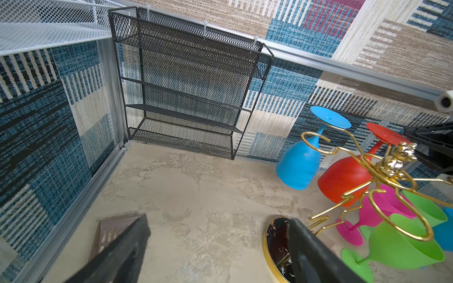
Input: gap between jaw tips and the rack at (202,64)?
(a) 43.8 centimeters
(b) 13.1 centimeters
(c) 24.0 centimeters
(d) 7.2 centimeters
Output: (a) 43.8 centimeters
